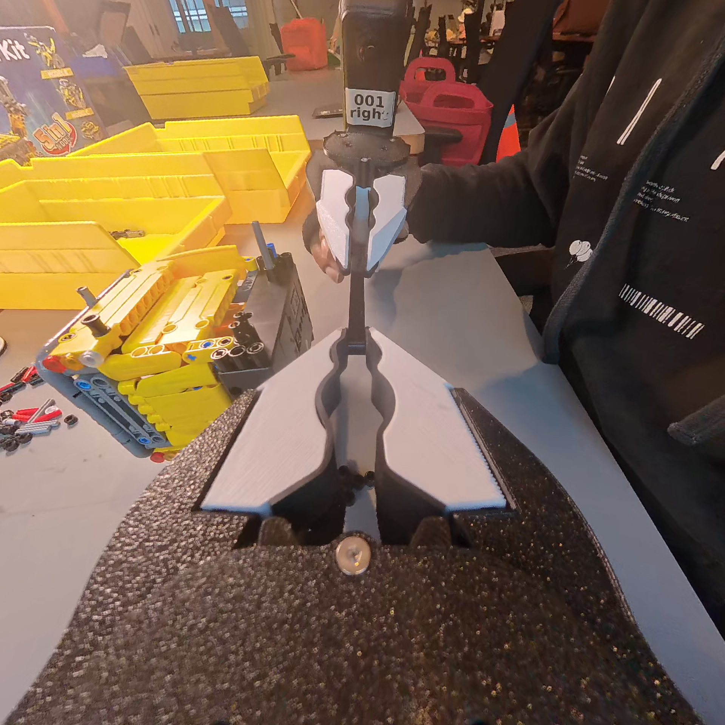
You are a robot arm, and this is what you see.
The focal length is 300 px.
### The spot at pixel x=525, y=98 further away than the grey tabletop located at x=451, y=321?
yes

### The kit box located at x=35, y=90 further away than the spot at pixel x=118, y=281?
yes

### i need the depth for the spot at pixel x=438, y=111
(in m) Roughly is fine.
~0.83 m

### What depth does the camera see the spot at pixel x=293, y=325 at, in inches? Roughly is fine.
~7 in

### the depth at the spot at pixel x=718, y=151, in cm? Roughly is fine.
~15 cm

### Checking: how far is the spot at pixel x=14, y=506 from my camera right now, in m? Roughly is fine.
~0.20 m

